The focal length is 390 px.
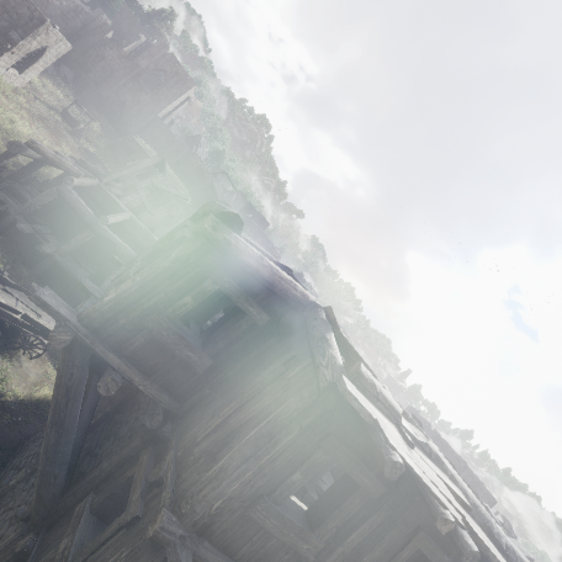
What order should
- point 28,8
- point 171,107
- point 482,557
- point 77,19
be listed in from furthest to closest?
point 171,107 > point 77,19 > point 28,8 > point 482,557

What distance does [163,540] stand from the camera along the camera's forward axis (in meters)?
4.74

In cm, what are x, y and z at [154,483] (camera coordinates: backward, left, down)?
(-571, 176, 283)

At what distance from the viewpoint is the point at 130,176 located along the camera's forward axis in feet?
72.7

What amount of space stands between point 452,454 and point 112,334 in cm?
3584

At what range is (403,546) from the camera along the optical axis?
597 centimetres

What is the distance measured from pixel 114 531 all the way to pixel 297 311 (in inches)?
163

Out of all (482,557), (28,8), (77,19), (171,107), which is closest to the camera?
(482,557)

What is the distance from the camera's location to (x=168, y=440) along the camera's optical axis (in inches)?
261

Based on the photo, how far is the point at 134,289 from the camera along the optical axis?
6.39 m

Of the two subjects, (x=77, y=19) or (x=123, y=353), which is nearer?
(x=123, y=353)

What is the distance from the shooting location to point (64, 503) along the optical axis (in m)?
6.89

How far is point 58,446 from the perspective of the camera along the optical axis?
667cm

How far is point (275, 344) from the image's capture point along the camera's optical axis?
279 inches

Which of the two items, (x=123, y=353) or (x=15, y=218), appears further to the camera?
(x=15, y=218)

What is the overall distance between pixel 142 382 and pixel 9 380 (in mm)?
8707

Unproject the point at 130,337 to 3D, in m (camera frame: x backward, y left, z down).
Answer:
(-6.59, 2.44, 0.90)

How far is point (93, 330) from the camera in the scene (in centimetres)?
641

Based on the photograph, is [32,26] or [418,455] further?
[32,26]

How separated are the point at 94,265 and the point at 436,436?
108 ft

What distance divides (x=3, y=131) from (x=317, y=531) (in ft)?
93.0

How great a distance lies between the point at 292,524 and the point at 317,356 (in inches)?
86.3

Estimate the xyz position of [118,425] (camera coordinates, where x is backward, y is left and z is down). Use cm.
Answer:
(-806, 319, 285)
